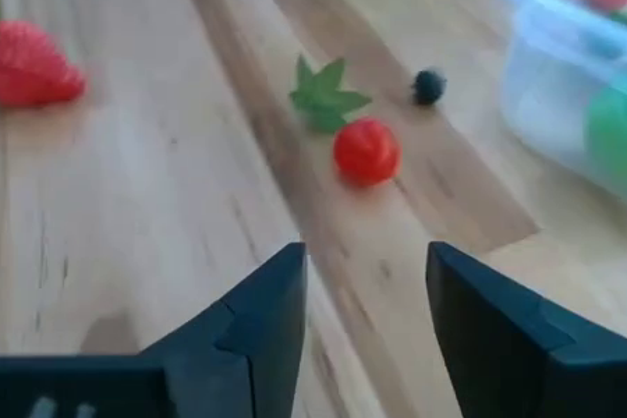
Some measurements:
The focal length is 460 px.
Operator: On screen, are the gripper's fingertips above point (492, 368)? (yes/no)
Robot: Yes.
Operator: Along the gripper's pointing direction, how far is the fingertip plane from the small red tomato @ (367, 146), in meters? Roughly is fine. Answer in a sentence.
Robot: The approach depth from the fingertips to the small red tomato @ (367, 146) is about 0.07 m.
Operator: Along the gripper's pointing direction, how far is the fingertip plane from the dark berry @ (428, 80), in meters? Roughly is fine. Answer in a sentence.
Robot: The approach depth from the fingertips to the dark berry @ (428, 80) is about 0.11 m.
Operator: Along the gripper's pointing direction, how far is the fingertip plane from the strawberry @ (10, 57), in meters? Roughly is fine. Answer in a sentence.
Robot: The approach depth from the fingertips to the strawberry @ (10, 57) is about 0.07 m.
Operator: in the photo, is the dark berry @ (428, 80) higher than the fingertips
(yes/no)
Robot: Yes.
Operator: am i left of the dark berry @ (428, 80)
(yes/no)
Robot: yes
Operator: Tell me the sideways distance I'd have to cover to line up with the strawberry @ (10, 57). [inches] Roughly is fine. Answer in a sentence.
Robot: The lateral offset of the strawberry @ (10, 57) from the gripper fingertips is 5 in left.
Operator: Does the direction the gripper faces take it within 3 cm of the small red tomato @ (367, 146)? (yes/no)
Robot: yes
